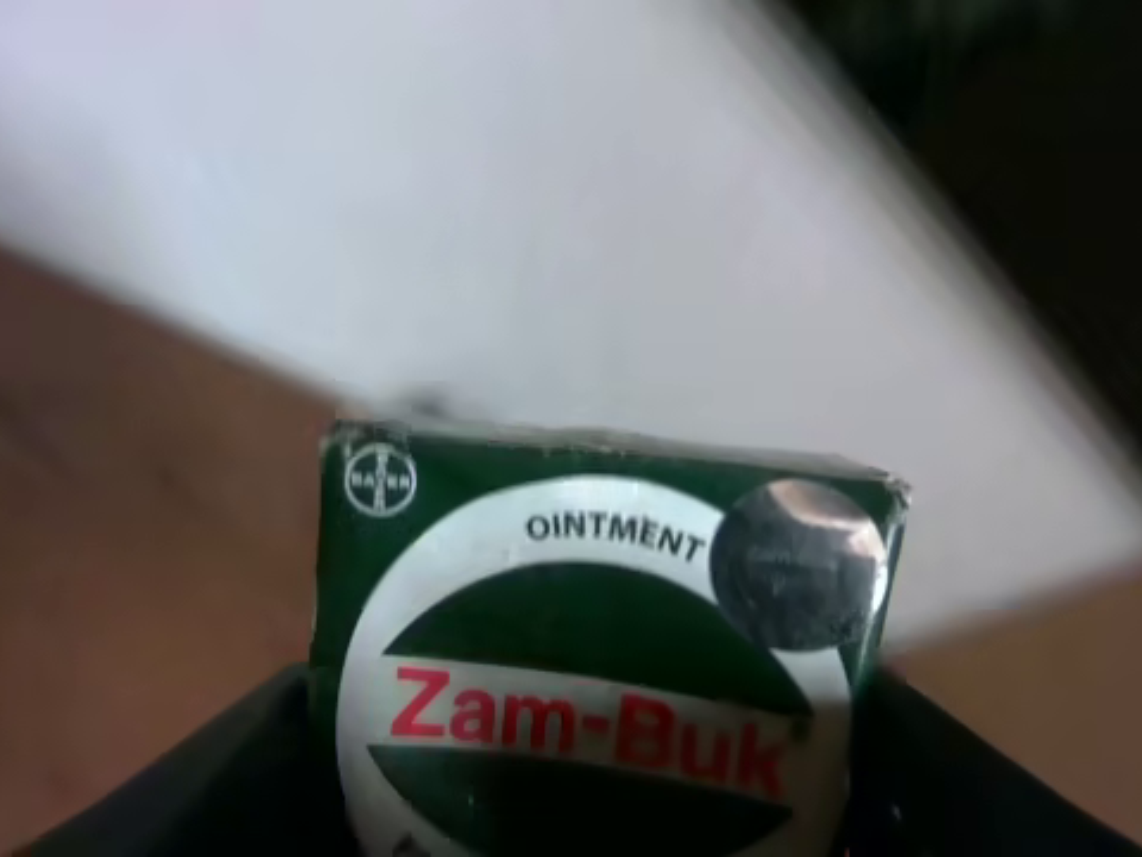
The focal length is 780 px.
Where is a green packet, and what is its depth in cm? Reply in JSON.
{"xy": [603, 593], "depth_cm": 7.7}
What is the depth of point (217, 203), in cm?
42.6
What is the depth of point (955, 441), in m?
0.690
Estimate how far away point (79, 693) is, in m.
0.377
